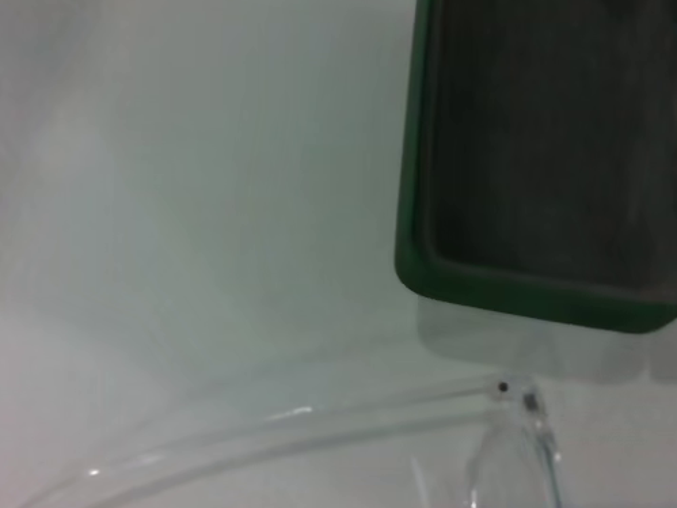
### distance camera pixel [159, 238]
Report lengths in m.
0.255 metres.

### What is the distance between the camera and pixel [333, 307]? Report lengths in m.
That's 0.257 metres.

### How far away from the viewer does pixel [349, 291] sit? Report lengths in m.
That's 0.260 metres.

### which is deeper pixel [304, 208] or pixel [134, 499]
Pixel [304, 208] lies farther out.

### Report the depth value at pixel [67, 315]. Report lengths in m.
Roughly 0.240 metres from the viewpoint.

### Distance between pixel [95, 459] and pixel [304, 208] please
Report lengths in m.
Straight line: 0.101 metres.

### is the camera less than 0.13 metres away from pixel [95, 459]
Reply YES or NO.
NO

